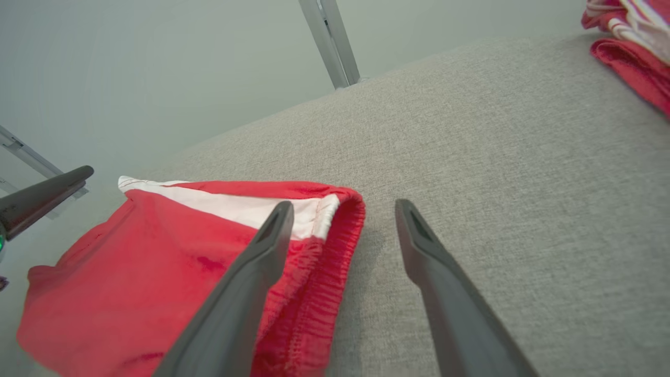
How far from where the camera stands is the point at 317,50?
1.935 ft

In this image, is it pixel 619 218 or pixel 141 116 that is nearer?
pixel 619 218

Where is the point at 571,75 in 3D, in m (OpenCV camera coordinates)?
(0.170, -0.081, 0.180)

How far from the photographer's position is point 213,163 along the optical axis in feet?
1.00

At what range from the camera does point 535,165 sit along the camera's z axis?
141mm

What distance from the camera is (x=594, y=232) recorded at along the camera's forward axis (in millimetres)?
109

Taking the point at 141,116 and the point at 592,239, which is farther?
the point at 141,116

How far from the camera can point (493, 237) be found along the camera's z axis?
12.4cm

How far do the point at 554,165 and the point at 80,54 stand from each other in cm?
89.0

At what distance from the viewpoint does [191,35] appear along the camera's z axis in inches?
21.98

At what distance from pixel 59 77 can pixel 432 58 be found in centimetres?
86.5

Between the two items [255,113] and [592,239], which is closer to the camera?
[592,239]

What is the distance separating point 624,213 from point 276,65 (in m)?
0.65

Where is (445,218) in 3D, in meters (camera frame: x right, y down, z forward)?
(0.059, 0.017, 0.139)

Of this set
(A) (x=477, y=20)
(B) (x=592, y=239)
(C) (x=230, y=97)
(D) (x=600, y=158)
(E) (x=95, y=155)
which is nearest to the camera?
(B) (x=592, y=239)

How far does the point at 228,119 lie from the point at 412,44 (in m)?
0.50

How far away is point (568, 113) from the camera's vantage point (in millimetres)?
157

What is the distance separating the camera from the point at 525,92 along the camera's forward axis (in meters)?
0.18

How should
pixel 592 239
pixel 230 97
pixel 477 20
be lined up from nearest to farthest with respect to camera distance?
1. pixel 592 239
2. pixel 477 20
3. pixel 230 97

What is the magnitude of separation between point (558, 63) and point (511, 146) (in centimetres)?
10.8

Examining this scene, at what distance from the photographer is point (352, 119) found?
0.814 ft

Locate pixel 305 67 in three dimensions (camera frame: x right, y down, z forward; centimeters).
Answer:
(-7.4, -28.8, 61.4)

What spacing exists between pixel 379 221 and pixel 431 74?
0.19m
